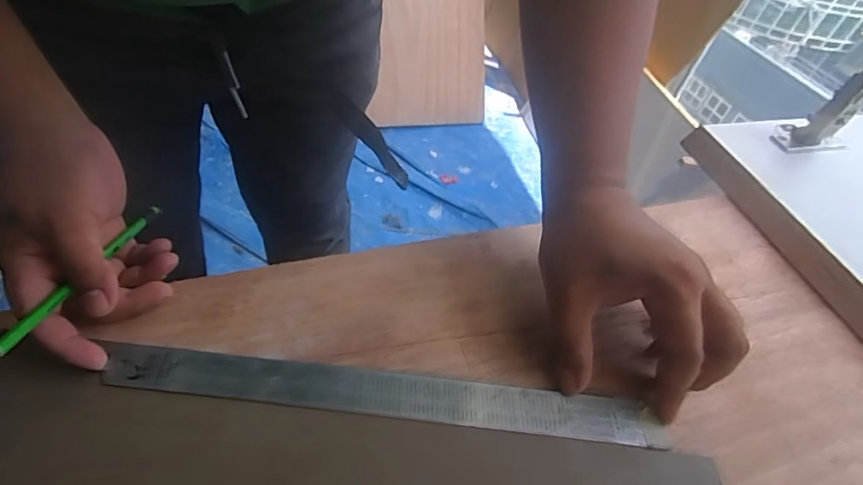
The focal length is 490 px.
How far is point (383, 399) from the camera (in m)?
0.288
